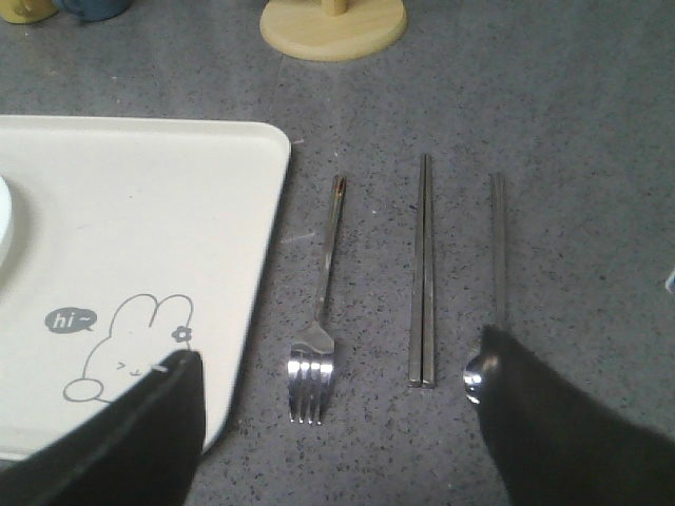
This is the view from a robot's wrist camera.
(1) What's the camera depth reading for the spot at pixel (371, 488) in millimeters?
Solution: 250 mm
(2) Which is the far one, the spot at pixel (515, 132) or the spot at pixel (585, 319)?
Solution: The spot at pixel (515, 132)
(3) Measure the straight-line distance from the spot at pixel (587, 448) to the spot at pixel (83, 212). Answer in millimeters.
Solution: 374 mm
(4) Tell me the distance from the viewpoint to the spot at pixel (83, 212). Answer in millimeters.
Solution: 375 mm
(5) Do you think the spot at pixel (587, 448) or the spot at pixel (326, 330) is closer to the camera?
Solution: The spot at pixel (587, 448)
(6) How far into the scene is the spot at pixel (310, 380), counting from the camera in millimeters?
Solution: 284 mm
